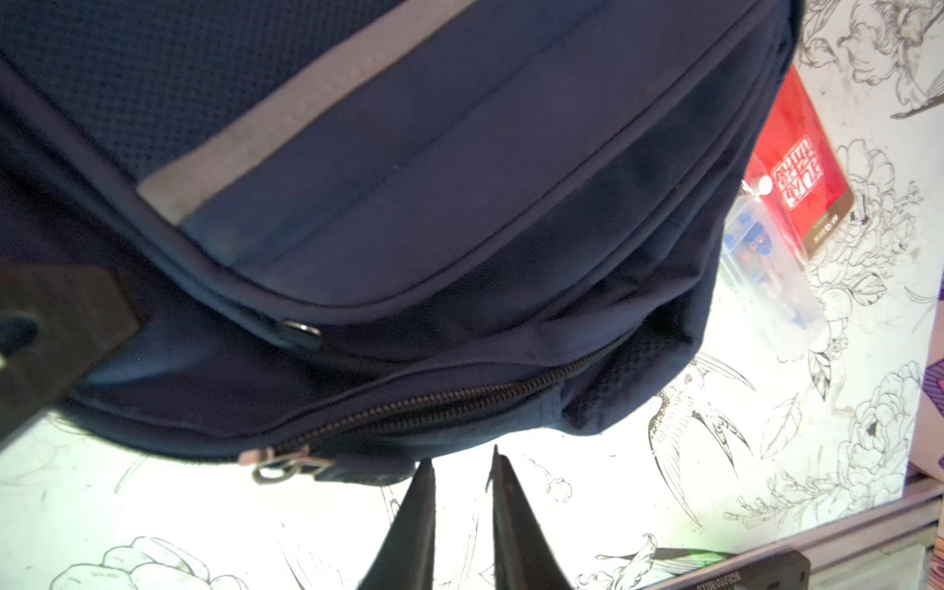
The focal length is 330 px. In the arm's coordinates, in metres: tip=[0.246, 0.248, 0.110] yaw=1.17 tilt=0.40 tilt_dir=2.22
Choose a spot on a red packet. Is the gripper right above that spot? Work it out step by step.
Red packet: at (811, 195)
Going straight down, the gripper lands at: (423, 357)
Error right in the image ≈ 0.286 m
Error up in the image ≈ 0.095 m
Image right, in the arm's axes = (cos(yaw), sin(yaw)) = (cos(1.17), sin(1.17)) = (0.390, 0.921)
Image up, in the arm's axes = (-sin(yaw), cos(yaw)) = (-0.921, 0.390)
Move = error right × image right + error up × image up = 0.286 × (0.390, 0.921) + 0.095 × (-0.921, 0.390) = (0.024, 0.300) m
New position = tip + move = (0.246, 0.248) + (0.024, 0.300) = (0.270, 0.548) m
Length of the move = √(0.024² + 0.300²) = 0.301 m
Lined up (within 0.02 m)? 0.301 ≥ 0.02, so no
